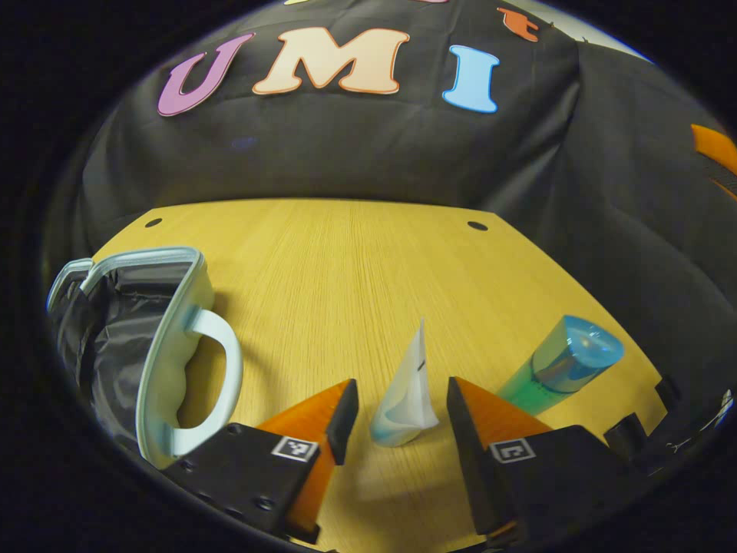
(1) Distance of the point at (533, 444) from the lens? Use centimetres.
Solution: approximately 5.3 cm
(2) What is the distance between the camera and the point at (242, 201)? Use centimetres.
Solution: approximately 56.4 cm
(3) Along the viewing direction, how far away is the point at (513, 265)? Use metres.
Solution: approximately 0.407 m
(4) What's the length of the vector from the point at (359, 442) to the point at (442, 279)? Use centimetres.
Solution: approximately 26.9 cm
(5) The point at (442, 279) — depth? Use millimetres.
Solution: approximately 347 mm
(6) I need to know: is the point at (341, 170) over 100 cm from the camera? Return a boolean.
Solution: false
